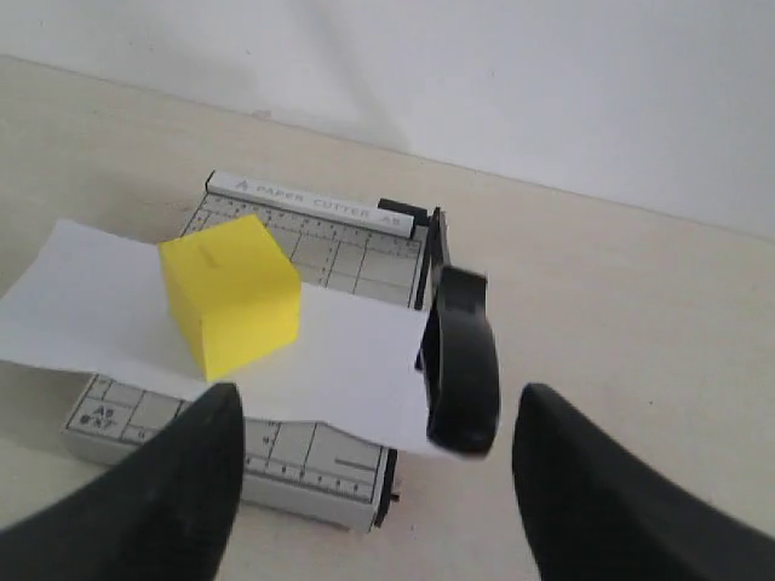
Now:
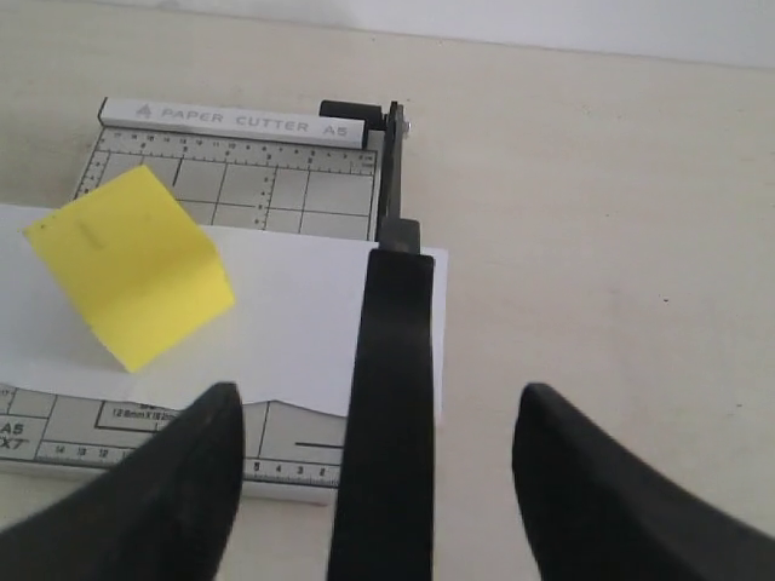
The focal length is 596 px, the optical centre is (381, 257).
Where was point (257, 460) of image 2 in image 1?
[302, 469]
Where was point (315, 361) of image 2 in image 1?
[359, 394]
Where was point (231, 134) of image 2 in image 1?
[307, 212]
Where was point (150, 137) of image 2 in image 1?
[243, 205]
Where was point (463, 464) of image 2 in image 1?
[471, 510]
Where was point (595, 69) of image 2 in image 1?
[601, 211]
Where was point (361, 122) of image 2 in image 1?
[411, 217]
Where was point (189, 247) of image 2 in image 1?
[282, 279]
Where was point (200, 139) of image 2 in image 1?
[282, 212]
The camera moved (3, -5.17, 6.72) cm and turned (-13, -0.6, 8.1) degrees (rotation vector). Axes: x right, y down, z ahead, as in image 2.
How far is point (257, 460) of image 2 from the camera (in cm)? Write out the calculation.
Same point in image 1: (302, 469)
Lens distortion: small
Without the rotation = (302, 469) rotated by (13, 0.6, -8.1) degrees = (332, 334)
Parallax in y = 334 − 460 = -126 px
Pixels from centre = 334 − 257 = 77 px
Depth = (focal length × move down − pixels from centre × move ahead) ÷ parallax = (596 × (-5.17) − 77 × 6.72) ÷ (-126) = (-3081.32 − 517.44) ÷ (-126) = -3598.76 ÷ (-126) = 28.6 cm
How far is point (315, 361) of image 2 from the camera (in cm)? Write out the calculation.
Same point in image 1: (359, 394)
Lens distortion: small
Without the rotation = (359, 394) rotated by (13, 0.6, -8.1) degrees = (375, 258)
Parallax in y = 258 − 361 = -103 px
Pixels from centre = 258 − 257 = 1 px
Depth = (focal length × move down − pixels from centre × move ahead) ÷ parallax = (596 × (-5.17) − 1 × 6.72) ÷ (-103) = (-3081.32 − 6.72) ÷ (-103) = -3088.04 ÷ (-103) = 30.0 cm
